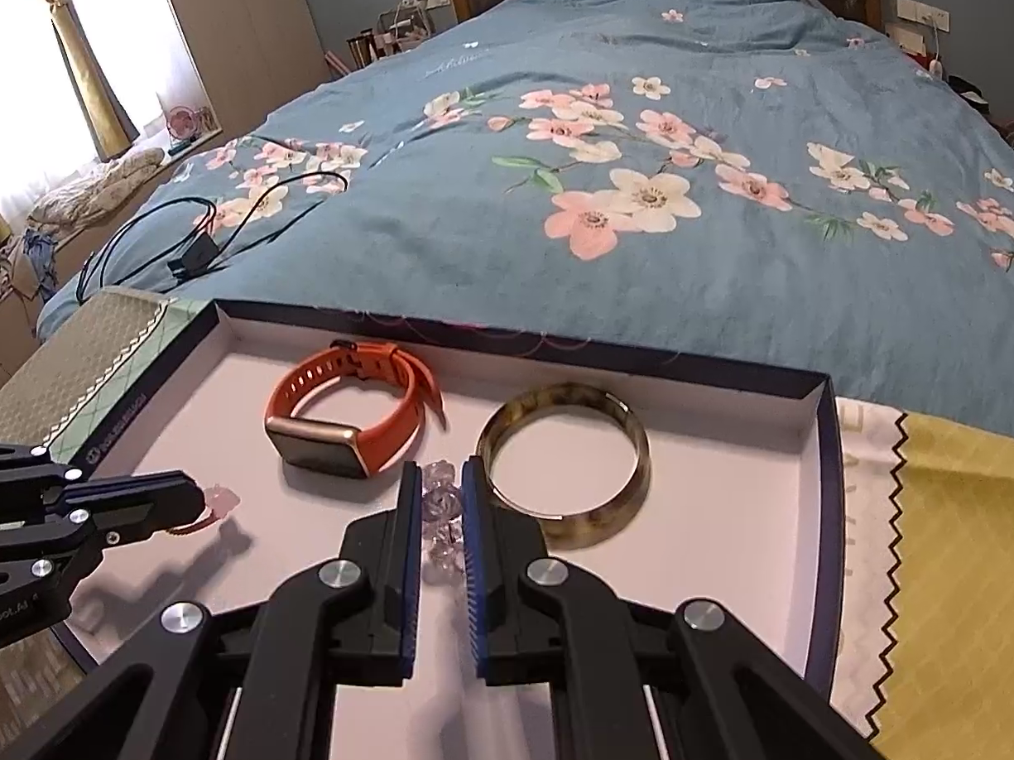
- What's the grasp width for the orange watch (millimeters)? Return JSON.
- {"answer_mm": 69}
